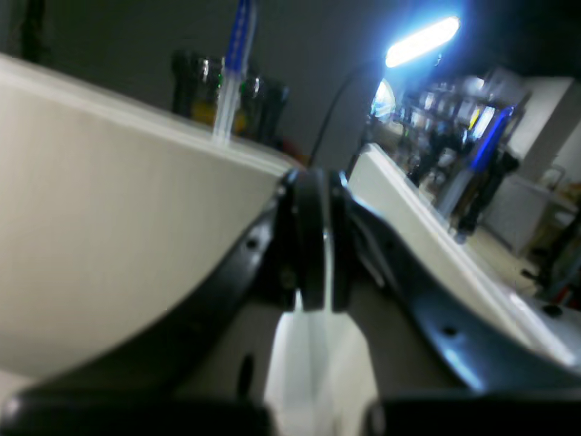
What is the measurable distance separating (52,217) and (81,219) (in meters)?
0.033

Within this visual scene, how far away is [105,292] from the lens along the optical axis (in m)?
0.450

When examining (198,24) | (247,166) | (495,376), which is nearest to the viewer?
(495,376)

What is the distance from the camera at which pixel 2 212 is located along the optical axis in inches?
16.44

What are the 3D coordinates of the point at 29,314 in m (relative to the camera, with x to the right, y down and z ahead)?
(-0.349, 0.130, 0.481)

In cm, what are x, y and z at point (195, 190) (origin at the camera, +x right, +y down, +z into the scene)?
(-10.4, -3.1, 38.2)

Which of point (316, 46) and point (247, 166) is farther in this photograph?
point (316, 46)

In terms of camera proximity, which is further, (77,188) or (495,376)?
(77,188)

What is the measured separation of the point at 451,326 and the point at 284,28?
1143 mm

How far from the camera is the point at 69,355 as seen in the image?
50.6 cm

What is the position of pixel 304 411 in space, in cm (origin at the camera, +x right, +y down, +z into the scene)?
(2.7, 35.1, 60.0)

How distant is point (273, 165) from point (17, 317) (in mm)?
420

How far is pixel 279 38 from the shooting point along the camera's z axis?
103.8cm

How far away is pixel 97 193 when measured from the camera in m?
0.394

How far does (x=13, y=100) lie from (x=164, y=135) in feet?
0.504

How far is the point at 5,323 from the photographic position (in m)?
0.493

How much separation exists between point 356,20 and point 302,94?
0.895 feet

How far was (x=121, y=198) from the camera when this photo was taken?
394 millimetres

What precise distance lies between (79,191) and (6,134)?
88 mm

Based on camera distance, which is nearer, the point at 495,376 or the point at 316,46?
the point at 495,376

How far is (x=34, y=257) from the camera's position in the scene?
1.443 ft

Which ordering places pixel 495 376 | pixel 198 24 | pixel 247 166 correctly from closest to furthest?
pixel 495 376
pixel 247 166
pixel 198 24

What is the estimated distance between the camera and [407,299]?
6.3cm
